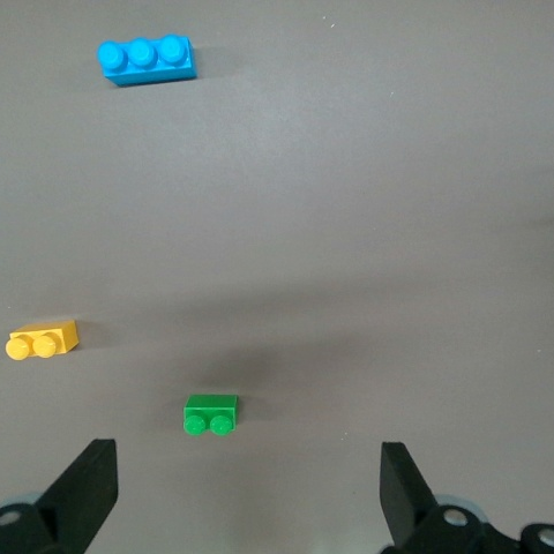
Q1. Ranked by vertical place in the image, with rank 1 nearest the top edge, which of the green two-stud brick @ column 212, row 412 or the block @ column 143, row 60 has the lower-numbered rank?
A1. the block

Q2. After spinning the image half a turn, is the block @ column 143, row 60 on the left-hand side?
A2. no

